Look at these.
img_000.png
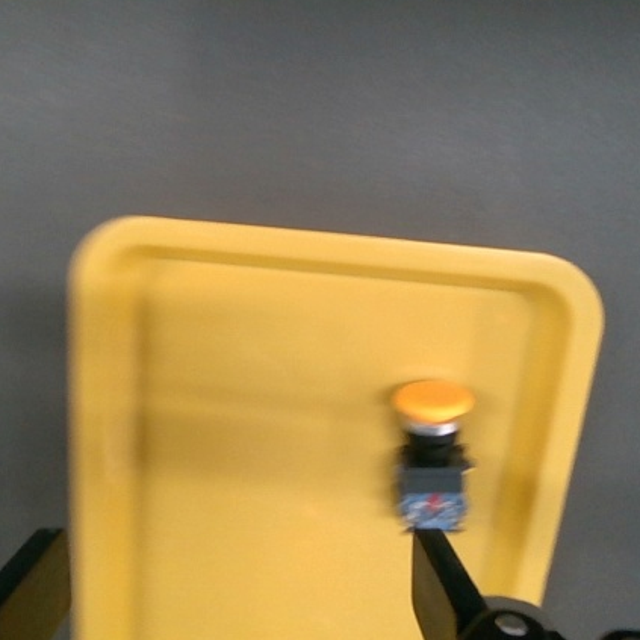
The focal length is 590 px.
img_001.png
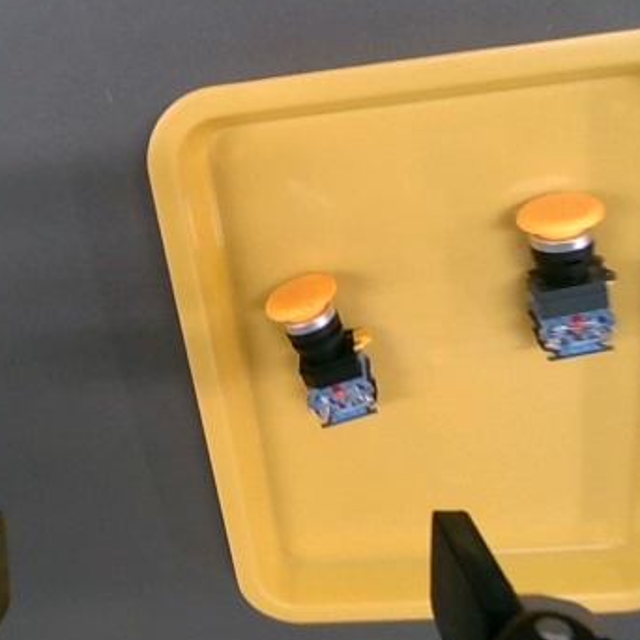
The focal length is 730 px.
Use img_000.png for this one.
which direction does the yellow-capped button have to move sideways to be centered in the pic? left
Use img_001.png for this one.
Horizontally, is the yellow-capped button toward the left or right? right
